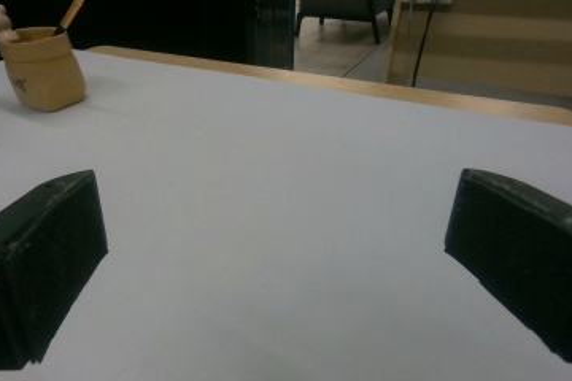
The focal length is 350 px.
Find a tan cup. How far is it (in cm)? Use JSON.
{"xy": [42, 64], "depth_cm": 36.7}
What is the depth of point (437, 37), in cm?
131.6
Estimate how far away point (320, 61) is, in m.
2.79
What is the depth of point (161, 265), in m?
0.20
